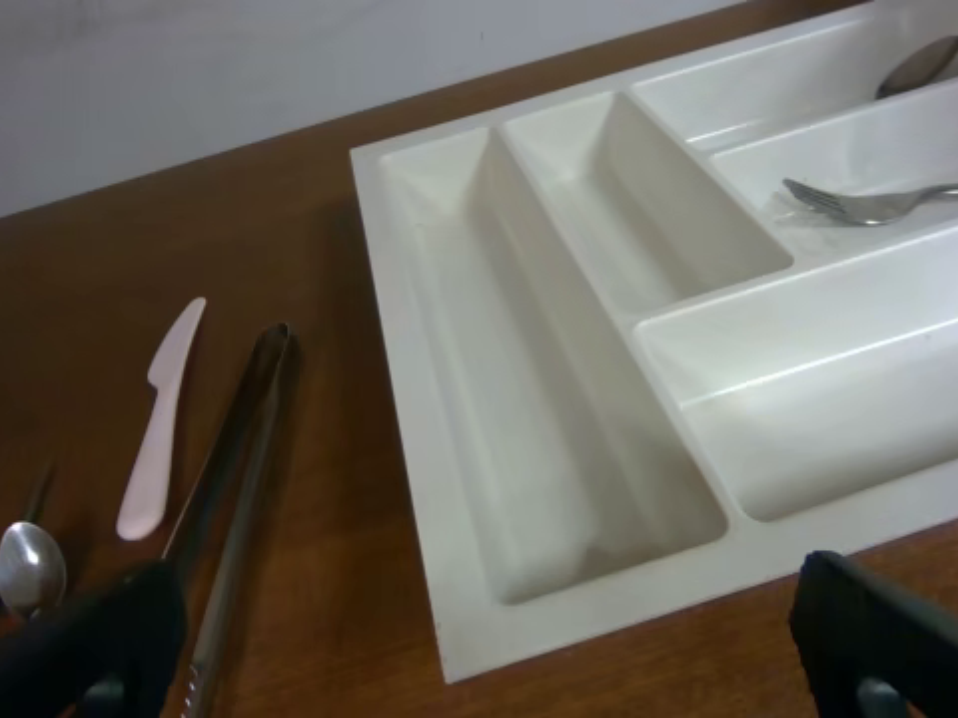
If I wanted my jaws lined up with the white plastic knife near (x=142, y=507), how far would I slide sideways?

left: 159 mm

Along the line the hand is pointing, how far ahead of the fingertips does the white plastic knife near (x=142, y=507) lie?

roughly 162 mm

